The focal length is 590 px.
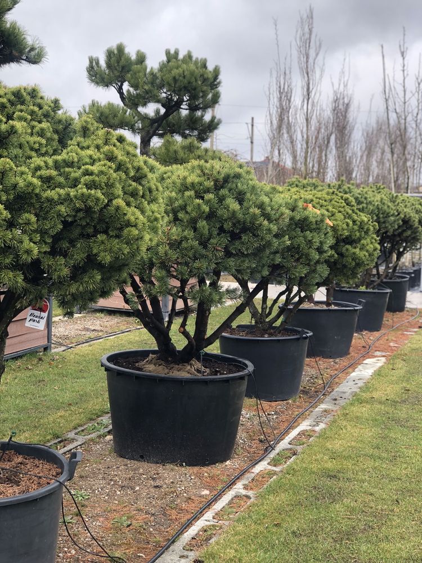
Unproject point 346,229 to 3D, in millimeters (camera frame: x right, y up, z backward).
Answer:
(1657, 637, -7234)

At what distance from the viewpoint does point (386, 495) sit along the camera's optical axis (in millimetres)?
3635

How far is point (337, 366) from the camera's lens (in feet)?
25.3

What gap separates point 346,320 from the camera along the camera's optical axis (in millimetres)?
8133

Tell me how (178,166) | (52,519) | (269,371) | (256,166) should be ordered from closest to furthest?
(52,519), (178,166), (269,371), (256,166)

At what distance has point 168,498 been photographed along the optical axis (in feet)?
11.9

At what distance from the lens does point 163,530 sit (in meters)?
3.23

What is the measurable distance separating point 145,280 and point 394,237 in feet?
29.5

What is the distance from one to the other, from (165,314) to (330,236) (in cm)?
516

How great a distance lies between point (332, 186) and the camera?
8.80 meters

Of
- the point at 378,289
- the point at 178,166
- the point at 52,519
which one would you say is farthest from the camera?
the point at 378,289

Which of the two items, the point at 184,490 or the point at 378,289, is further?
the point at 378,289

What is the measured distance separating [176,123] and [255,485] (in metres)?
9.42

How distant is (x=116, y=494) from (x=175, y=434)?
0.62 metres

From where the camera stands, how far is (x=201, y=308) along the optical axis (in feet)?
15.0

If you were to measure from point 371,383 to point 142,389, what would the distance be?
3.39m

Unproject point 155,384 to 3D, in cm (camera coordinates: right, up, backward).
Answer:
(-38, -71, -407)

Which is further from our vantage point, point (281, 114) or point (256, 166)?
point (256, 166)

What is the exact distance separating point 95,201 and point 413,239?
10.9m

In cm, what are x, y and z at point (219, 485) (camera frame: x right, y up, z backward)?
(5, -133, -388)

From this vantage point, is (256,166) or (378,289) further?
(256,166)

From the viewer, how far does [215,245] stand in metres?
3.91

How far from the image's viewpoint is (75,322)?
979 cm
